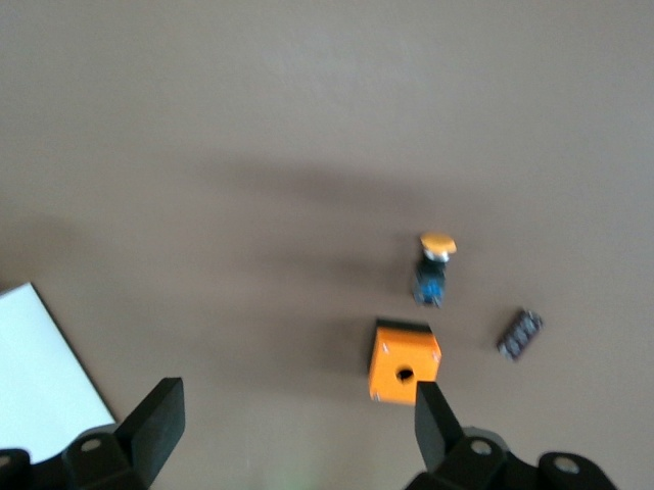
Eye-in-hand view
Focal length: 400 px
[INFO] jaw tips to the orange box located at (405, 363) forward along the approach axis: 28.4 centimeters.
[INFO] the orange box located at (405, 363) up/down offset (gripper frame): Down: 11.1 centimeters.
